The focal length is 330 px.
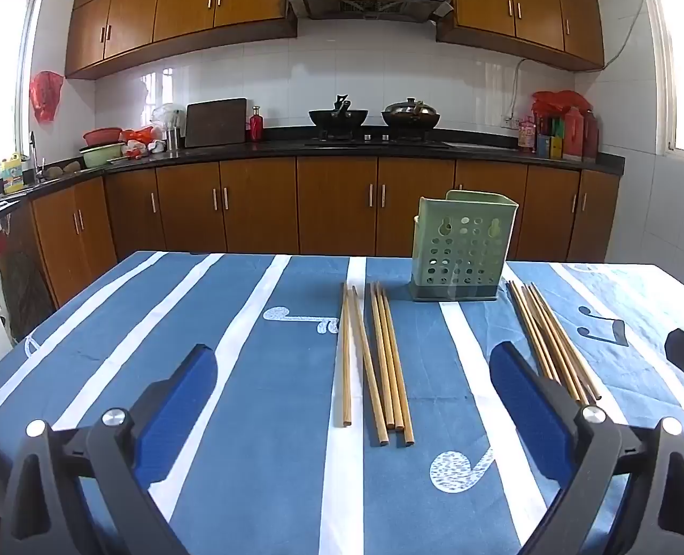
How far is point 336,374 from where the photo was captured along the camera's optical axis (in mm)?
323

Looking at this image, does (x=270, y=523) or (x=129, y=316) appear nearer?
(x=270, y=523)

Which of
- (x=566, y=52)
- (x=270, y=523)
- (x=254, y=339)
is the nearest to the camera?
(x=270, y=523)

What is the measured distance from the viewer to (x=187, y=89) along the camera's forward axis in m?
1.812

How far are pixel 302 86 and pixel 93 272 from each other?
1.695 metres

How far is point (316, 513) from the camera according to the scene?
18.6 cm

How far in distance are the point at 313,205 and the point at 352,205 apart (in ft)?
0.626

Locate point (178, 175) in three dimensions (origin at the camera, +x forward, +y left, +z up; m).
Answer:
(1.493, 0.852, 0.515)

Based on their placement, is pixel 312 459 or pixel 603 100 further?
pixel 603 100

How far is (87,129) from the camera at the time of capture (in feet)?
5.890

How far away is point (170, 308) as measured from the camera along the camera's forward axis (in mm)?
425

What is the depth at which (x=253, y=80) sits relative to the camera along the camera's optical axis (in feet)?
5.917

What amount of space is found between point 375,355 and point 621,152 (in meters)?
2.198

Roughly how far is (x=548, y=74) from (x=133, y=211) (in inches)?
114.93

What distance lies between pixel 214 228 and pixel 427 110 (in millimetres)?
1298

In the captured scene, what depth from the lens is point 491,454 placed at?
22.2cm

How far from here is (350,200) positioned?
1.564 metres

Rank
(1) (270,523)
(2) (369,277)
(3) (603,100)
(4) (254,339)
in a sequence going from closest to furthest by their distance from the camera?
(1) (270,523) → (4) (254,339) → (2) (369,277) → (3) (603,100)

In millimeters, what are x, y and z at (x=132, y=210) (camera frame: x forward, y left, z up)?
(1571, 1199, 360)

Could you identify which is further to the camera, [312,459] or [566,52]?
[566,52]

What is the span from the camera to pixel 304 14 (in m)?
1.520

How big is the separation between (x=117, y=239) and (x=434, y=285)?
193.1 cm

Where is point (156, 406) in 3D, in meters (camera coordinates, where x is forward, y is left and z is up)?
(0.073, 0.050, -0.035)
